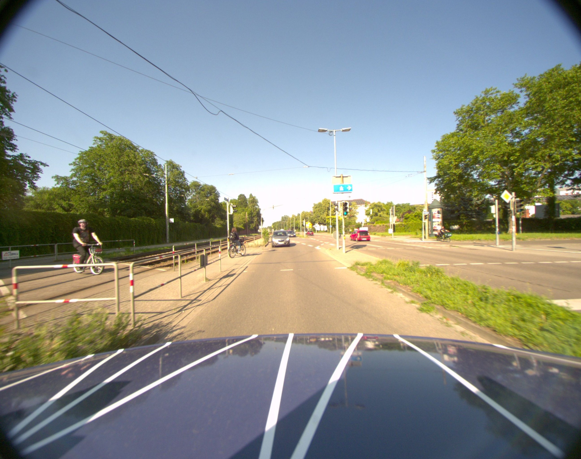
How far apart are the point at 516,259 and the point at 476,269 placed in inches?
183

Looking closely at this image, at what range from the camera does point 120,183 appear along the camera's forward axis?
84.6 ft

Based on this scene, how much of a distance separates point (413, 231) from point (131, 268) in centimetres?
4751

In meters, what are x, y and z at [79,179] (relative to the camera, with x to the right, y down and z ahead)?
(-28.91, -7.15, 27.76)

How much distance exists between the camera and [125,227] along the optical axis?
67.3ft

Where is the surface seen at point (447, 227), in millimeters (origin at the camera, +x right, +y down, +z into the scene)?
(32213, -834, 42084)

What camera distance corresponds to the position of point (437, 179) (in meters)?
31.7

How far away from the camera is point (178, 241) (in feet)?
99.8

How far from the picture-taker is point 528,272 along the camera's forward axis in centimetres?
709

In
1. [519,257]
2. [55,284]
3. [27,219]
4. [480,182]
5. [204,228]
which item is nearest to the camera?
[55,284]

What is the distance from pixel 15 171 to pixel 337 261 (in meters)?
23.6

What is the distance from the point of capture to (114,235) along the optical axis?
19.3 meters

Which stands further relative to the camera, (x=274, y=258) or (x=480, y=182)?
(x=480, y=182)

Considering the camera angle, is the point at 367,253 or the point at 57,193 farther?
the point at 57,193

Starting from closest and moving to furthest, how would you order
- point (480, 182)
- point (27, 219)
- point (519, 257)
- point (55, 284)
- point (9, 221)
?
point (55, 284), point (519, 257), point (9, 221), point (27, 219), point (480, 182)

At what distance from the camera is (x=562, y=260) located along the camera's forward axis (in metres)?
9.48

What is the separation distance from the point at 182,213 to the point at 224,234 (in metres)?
18.7

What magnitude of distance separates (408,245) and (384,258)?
922 centimetres

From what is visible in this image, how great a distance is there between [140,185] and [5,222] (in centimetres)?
1556

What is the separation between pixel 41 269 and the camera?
381 inches

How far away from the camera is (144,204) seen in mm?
25948

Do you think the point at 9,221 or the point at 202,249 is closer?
the point at 9,221

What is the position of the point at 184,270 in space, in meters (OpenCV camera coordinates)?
(-4.52, 1.63, 8.58)
